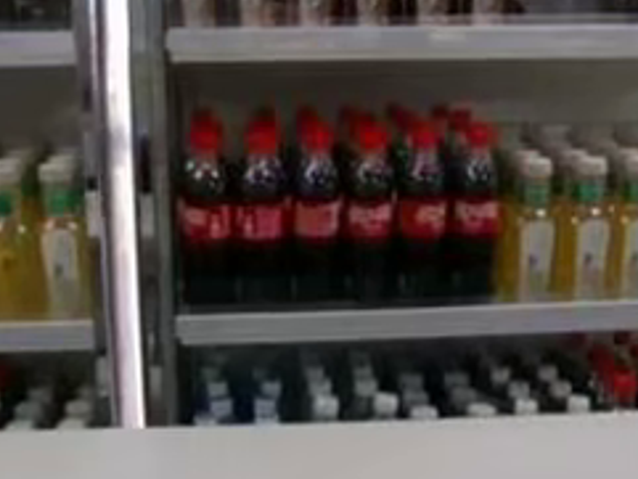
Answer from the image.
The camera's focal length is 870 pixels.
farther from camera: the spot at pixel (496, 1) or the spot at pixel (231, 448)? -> The spot at pixel (496, 1).
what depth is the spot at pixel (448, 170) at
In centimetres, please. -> Approximately 117.7cm.
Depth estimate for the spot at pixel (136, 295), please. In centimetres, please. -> Approximately 100.3cm.
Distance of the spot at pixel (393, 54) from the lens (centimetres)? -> Approximately 112.4cm.
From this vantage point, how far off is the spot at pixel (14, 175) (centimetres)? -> Approximately 111.2cm.
